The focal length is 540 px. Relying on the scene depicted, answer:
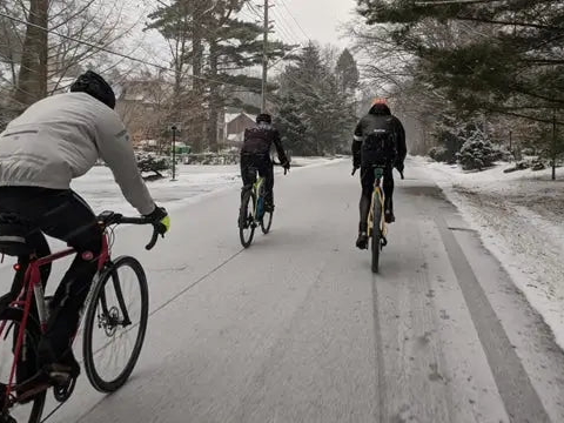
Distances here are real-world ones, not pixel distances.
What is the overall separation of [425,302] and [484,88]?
8.95 metres

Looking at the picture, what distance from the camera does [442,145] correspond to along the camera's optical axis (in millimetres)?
39755

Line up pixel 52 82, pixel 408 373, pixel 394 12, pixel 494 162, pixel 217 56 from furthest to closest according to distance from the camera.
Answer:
pixel 217 56, pixel 494 162, pixel 52 82, pixel 394 12, pixel 408 373

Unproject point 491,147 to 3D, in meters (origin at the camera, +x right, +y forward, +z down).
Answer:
(10.72, 27.79, -3.27)

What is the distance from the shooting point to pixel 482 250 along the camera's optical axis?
7.36 m

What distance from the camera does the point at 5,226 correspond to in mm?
2352

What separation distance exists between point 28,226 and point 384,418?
2.06m

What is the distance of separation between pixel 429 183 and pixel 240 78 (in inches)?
1045

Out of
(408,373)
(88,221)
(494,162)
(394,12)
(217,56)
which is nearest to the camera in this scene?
(88,221)

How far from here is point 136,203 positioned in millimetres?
2904

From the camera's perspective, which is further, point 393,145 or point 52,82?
point 52,82

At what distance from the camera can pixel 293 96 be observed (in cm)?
4778

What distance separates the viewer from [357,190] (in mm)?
15448

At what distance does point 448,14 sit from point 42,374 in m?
11.5

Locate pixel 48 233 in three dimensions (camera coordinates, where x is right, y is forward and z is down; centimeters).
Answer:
(-110, 257, 10)

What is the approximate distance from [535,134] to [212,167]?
17162 mm

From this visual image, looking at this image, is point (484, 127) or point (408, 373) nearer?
point (408, 373)

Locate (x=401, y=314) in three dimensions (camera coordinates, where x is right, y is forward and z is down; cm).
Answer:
(102, 467, 88)

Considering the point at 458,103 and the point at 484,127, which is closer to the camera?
the point at 458,103

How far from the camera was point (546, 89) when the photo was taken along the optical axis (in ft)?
43.3

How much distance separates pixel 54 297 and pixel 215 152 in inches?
1518

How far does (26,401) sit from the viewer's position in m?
2.47

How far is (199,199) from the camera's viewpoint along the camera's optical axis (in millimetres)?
13544
